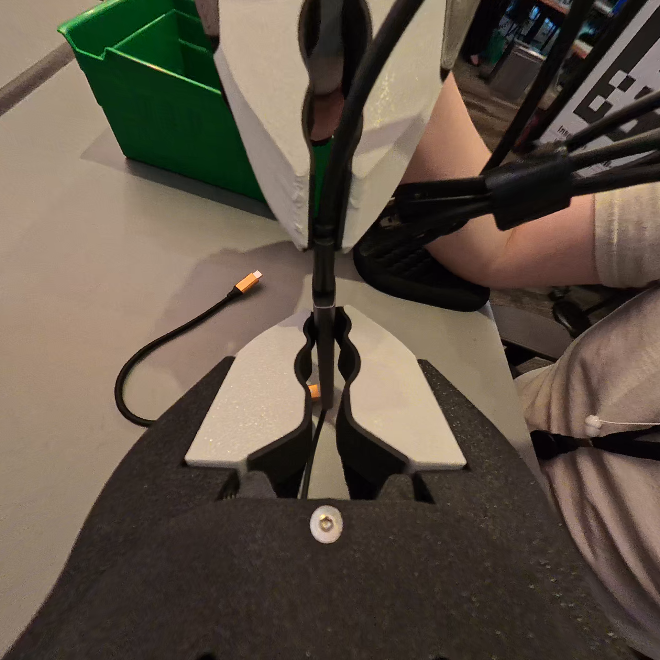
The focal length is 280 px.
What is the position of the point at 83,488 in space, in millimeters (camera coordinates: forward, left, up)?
(172, 153, -98)

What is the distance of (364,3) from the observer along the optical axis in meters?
0.08

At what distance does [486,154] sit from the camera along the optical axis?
259 mm

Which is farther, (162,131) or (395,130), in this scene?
(162,131)

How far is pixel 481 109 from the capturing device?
111.58 inches

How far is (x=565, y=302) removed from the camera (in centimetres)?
156.2

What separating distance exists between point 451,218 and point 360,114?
0.05 m

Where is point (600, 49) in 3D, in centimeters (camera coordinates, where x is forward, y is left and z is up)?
(51.2, -50.0, 51.9)

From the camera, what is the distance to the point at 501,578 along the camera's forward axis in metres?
0.04

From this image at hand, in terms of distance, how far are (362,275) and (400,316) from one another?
0.210 feet

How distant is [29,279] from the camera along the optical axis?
220 millimetres

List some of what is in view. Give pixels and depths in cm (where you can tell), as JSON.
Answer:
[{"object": "orange-tipped USB-C cable", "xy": [246, 284]}, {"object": "green bin", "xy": [161, 107], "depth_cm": 25.4}, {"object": "grey table", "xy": [71, 285], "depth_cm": 22.7}, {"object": "hub", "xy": [324, 357], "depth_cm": 12.7}, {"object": "thick black cable", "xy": [349, 125]}]

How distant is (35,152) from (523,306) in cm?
185.3

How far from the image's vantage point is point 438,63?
0.258ft

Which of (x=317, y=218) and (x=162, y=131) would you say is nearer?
(x=317, y=218)

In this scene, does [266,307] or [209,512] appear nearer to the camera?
[209,512]

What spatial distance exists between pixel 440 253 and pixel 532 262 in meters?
0.09

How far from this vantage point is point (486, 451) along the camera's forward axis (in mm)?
66
